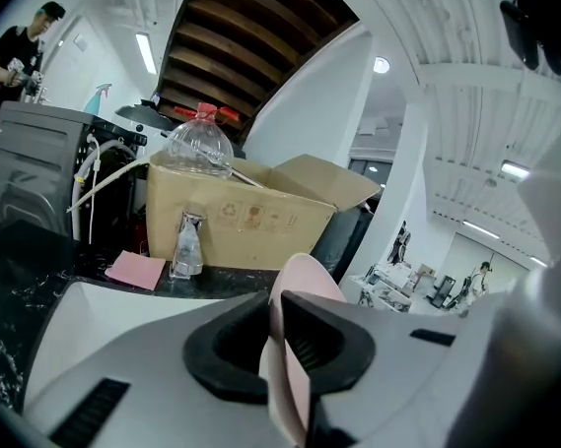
1. From this vantage point, how far off is the surface at (399, 196), in cm? Just the number.
115.2
2. distance the cardboard box near (238, 221) and the faucet near (186, 246)
Measure in cm. Just the number.
13.5
3. What distance is the surface at (394, 112) from the camera at, in cm? Just the number.
374.9
4. The surface at (344, 166) or the surface at (275, 274), which one's closer?
surface at (275, 274)
5. Does the camera see the faucet near (186, 246) from a shorter distance than the cardboard box near (238, 221)?
yes
6. What's the camera's distance to the surface at (268, 209), in cm? Just the number.
37.9
